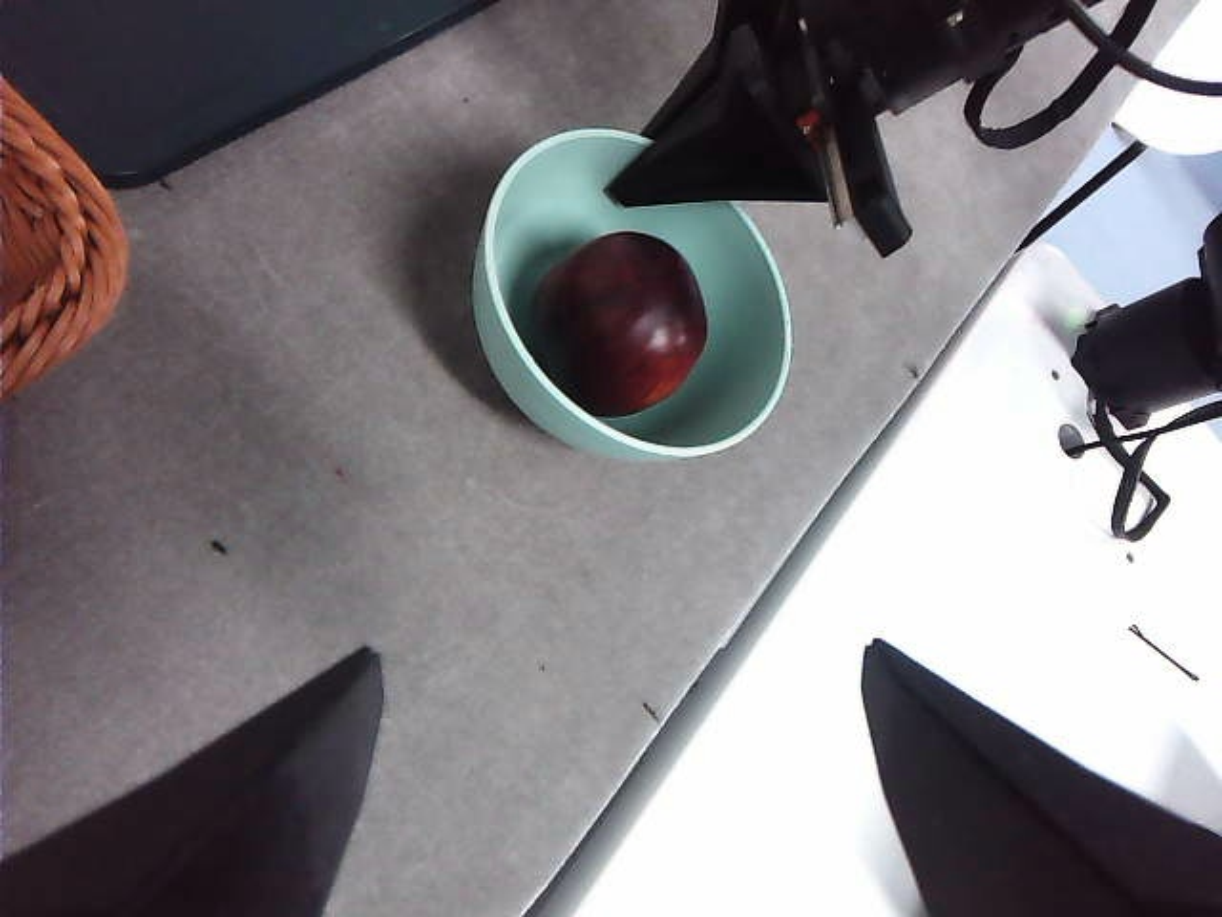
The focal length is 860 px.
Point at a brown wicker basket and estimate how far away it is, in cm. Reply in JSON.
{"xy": [62, 230], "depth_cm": 21.5}
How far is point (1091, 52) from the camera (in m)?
0.588
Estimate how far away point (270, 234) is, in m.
0.301
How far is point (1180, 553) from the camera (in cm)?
49.3
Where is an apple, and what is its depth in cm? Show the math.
Location: (621, 319)
Endpoints: (573, 256), (672, 395)
Apparent size = √((672 − 573)² + (395 − 256)²) = 171 px
Real size ≈ 5.9 cm
Depth = focal length × real size ÷ apparent size = 860 × 5.9 ÷ 171 = 29.7 cm
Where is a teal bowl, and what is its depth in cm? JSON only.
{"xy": [548, 209], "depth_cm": 32.5}
